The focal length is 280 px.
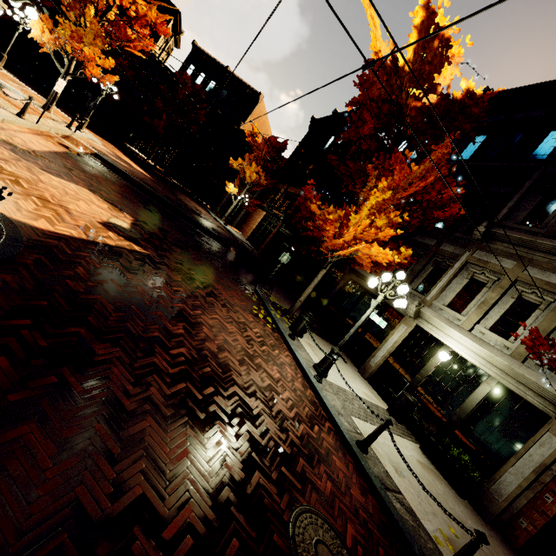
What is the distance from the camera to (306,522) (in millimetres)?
3357

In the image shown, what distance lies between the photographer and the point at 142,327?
4520 millimetres

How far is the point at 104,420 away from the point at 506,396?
31.8 feet

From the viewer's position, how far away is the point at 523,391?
7.37m

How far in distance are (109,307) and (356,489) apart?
502cm

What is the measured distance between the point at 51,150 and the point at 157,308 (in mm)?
8750

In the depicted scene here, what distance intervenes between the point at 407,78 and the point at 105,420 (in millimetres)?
10721

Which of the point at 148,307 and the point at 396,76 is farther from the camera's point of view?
the point at 396,76

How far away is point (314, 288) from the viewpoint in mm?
16984

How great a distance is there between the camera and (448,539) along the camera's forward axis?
4934 mm

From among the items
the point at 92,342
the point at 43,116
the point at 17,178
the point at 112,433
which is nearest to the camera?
the point at 112,433

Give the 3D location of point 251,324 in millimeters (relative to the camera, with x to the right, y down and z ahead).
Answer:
(-779, 1366, 8172)

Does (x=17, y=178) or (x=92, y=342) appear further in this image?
(x=17, y=178)

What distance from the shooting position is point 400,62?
322 inches

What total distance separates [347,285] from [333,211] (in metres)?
6.84

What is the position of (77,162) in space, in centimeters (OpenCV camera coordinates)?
(-779, -451, 1082)

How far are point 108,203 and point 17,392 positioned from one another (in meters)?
7.88

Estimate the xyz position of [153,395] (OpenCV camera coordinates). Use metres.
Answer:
(-1.55, 1.47, 3.47)

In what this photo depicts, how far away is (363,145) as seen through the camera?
9.86 metres

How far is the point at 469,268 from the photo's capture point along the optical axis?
1038 centimetres

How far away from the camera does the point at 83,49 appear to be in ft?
45.9

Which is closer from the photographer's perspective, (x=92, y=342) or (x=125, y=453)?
(x=125, y=453)

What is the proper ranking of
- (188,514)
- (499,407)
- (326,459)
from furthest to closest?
1. (499,407)
2. (326,459)
3. (188,514)
